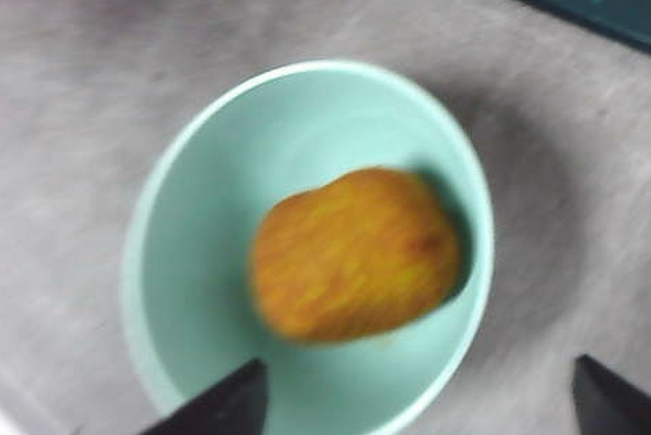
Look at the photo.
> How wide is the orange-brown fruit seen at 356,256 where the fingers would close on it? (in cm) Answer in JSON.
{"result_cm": 7.2}
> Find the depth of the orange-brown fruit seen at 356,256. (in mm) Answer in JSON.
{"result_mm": 195}
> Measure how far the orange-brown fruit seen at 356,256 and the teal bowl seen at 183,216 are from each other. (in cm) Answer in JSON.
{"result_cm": 6.7}
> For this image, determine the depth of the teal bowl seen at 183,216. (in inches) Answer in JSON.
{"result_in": 8.6}
